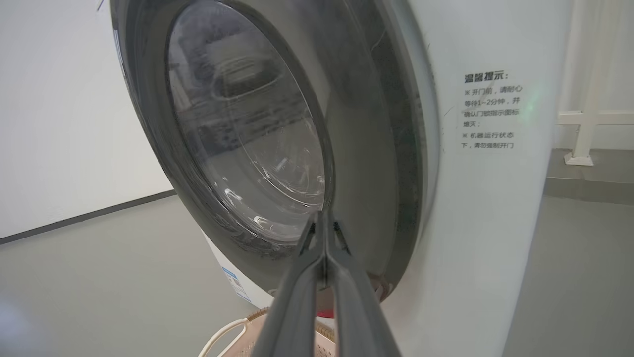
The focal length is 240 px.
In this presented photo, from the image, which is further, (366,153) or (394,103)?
(366,153)

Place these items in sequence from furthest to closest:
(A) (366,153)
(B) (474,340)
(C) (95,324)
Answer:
(C) (95,324) → (B) (474,340) → (A) (366,153)

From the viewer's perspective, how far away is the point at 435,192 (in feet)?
0.654

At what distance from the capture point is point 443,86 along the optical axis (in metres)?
0.162

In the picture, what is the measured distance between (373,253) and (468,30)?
16.9 centimetres

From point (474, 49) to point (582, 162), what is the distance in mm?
986

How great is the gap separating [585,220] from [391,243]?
86.7 centimetres

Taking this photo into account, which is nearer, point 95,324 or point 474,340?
point 474,340

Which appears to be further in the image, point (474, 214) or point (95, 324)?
point (95, 324)

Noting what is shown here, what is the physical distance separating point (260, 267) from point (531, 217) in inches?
13.95

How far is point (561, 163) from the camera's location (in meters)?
0.790

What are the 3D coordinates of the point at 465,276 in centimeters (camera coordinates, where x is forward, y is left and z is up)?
(21.7, -13.5, -8.9)

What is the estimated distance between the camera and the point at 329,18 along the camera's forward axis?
0.139 meters

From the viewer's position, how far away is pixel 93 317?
74.3 cm

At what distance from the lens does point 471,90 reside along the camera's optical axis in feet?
0.502

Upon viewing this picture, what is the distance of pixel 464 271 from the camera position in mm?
215

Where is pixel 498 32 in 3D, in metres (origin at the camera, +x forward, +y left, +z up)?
(0.133, -0.103, 0.083)

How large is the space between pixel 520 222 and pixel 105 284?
48.74 inches

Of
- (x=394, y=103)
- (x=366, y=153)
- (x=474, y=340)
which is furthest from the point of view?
(x=474, y=340)

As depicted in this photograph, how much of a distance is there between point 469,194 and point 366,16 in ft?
0.472

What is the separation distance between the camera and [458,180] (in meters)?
0.183

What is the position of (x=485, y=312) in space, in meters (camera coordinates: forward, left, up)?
(0.221, -0.158, -0.125)

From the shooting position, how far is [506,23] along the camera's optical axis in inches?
5.08
